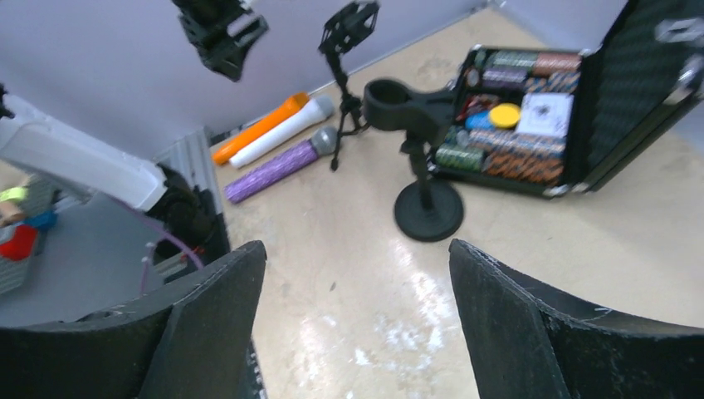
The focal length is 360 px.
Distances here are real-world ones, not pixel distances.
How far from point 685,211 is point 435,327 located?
1.205ft

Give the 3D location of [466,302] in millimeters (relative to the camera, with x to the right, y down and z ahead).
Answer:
(39, 35, 129)

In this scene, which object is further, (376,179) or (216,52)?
(376,179)

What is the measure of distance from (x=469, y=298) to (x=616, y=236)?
46.9 cm

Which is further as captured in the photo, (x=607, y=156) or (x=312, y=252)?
(x=312, y=252)

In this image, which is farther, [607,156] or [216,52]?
[216,52]

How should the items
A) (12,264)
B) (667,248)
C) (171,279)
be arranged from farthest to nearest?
(12,264) > (171,279) > (667,248)

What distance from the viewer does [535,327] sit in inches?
3.16

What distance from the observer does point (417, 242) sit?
0.551 m

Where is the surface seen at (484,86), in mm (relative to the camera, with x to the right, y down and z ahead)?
(227, -214, 648)

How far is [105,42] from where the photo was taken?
0.624 m

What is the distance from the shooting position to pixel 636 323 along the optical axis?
6.7cm

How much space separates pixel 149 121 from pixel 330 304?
1.862ft

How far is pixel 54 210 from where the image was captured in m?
0.795

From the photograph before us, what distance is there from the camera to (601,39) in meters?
0.617

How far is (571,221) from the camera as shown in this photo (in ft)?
1.661

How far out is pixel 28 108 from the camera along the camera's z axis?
39.7 centimetres

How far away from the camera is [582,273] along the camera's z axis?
0.467 meters

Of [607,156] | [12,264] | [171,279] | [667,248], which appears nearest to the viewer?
[607,156]

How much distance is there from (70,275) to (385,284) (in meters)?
0.617

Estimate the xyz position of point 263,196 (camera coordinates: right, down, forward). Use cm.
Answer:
(-17.9, -1.5, 68.0)

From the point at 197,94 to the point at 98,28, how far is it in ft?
0.643

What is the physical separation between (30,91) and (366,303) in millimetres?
696
